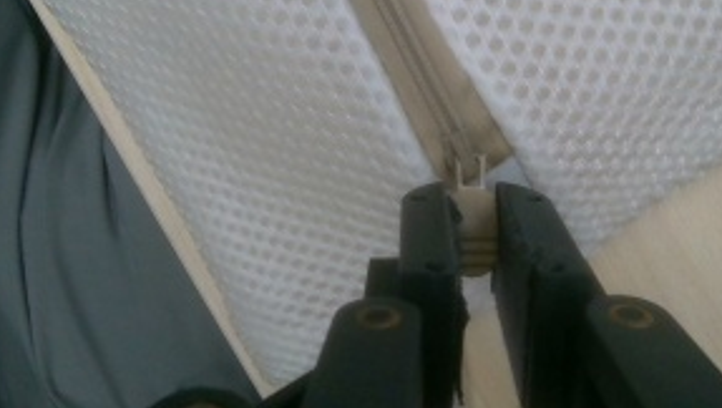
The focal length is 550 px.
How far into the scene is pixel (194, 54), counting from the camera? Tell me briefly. Maybe 13.3cm.
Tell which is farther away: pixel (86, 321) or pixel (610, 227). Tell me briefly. Pixel (86, 321) is the more distant one.
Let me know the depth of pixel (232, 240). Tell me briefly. The depth is 13.4cm.
